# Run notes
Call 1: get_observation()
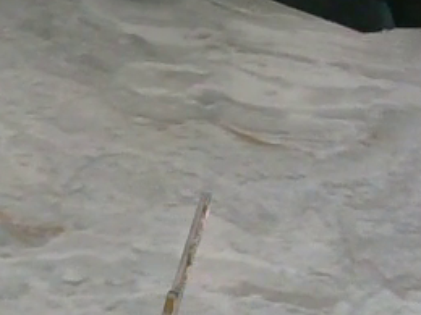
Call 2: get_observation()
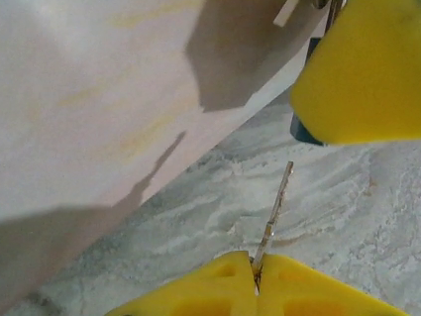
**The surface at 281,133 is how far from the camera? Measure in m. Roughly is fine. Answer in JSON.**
{"value_m": 0.18}

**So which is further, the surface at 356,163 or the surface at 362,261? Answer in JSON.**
{"value": "surface at 356,163"}

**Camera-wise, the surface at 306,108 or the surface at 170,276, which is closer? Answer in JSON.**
{"value": "surface at 306,108"}

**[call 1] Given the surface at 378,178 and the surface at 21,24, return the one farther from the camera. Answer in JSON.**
{"value": "surface at 378,178"}

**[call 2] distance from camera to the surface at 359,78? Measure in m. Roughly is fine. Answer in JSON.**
{"value_m": 0.07}

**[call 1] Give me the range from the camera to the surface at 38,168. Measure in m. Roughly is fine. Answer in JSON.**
{"value_m": 0.19}

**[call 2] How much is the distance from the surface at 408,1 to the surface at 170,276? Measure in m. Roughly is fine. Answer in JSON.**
{"value_m": 0.11}

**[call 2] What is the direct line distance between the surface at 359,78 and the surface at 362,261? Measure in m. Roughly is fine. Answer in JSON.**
{"value_m": 0.11}

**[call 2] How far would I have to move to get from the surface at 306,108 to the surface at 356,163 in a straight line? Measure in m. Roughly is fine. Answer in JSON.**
{"value_m": 0.11}

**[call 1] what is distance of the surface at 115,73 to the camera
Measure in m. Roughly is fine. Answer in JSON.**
{"value_m": 0.22}

